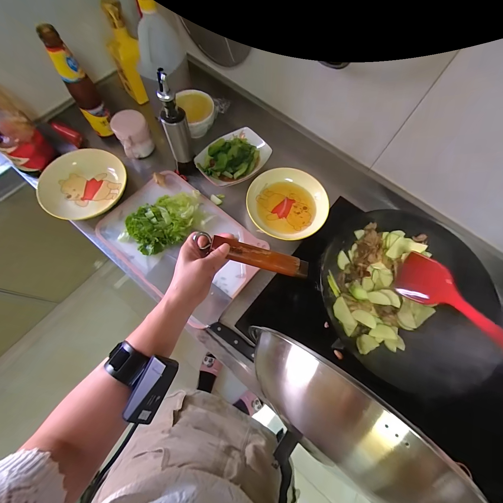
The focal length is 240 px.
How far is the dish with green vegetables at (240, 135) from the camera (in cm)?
63.3
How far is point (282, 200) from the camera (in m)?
0.588
